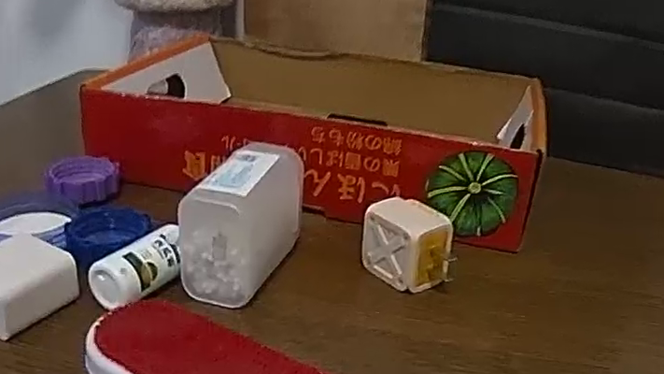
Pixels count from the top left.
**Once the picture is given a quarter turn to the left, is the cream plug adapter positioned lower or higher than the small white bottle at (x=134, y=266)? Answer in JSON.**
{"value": "higher"}

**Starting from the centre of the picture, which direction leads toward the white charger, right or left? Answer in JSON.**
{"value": "left"}

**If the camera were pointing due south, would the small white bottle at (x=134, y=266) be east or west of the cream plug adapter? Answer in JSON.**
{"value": "east"}

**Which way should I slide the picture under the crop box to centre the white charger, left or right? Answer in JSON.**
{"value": "right"}

